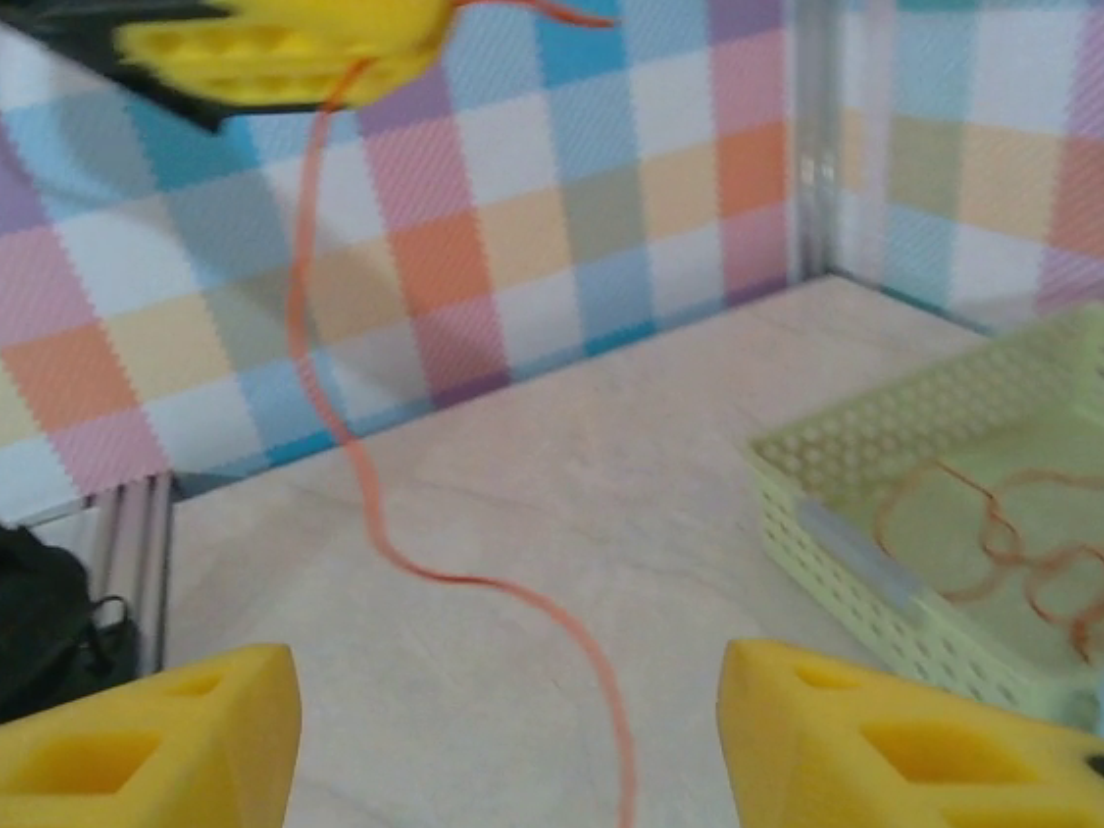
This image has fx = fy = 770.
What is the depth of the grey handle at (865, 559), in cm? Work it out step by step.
True size ~ 7.4 cm
Edges: (801, 506), (917, 602)
Size in the image = sqrt((917 - 801)**2 + (602 - 506)**2) = 151 px
Distance from the camera = focal length * true size / size in the image = 770 * 7.4 / 151 = 37.7 cm
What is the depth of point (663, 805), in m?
0.364
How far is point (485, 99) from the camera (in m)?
0.688
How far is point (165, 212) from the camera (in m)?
0.641
